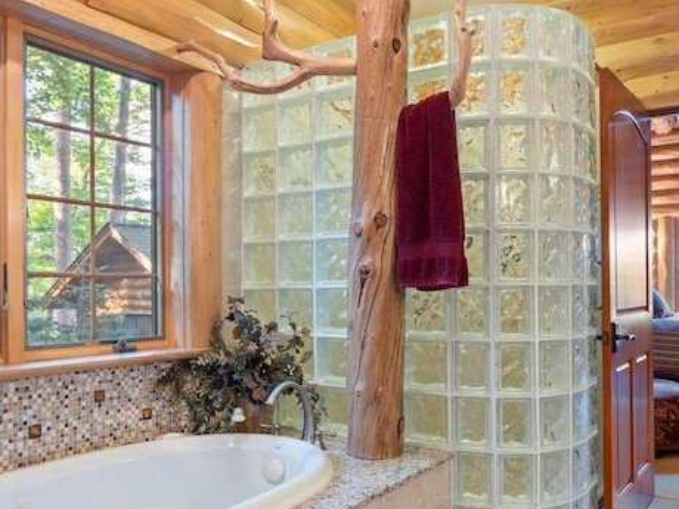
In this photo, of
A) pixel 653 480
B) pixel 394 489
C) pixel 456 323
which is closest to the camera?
pixel 394 489

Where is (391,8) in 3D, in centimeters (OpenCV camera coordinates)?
(19, -87, 231)

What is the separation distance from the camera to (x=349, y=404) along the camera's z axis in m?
2.34

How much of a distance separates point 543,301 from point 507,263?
20 cm

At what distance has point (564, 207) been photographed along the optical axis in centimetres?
240

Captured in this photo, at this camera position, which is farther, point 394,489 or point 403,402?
point 403,402

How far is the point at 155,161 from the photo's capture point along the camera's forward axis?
283 centimetres

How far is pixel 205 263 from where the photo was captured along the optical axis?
2.79 m

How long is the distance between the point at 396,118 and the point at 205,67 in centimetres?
99

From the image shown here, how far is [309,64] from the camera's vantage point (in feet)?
7.95

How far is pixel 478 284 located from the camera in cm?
236

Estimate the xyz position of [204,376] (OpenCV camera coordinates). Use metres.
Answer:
(-0.57, 0.52, 2.67)

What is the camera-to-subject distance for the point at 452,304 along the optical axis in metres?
2.40

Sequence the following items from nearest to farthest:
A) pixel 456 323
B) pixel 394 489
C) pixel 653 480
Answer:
pixel 394 489 → pixel 456 323 → pixel 653 480

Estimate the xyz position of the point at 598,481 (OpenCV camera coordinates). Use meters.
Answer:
(1.11, 0.98, 2.71)

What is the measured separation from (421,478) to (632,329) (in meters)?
1.39

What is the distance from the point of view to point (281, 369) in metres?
2.59

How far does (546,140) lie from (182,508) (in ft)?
6.30

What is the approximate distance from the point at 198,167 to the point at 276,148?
357 millimetres

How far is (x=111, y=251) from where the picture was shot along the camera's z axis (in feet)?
8.62

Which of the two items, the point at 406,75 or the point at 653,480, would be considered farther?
the point at 653,480

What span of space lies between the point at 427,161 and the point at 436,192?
0.12 metres
